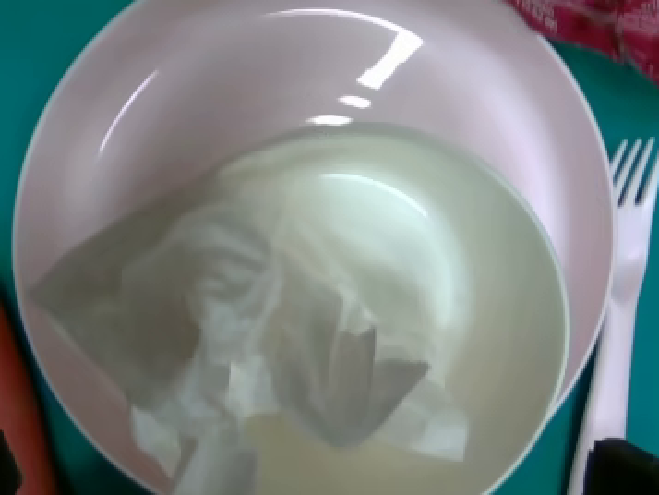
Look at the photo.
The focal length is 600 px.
Give the depth of the spot at (x=24, y=451) relative to the camera. I'd say 0.188 meters.
Give the depth of the spot at (x=303, y=222) relative to the camera. I'd say 0.194 meters.
Give the depth of the spot at (x=342, y=122) relative to the camera. I'd say 0.192 meters.
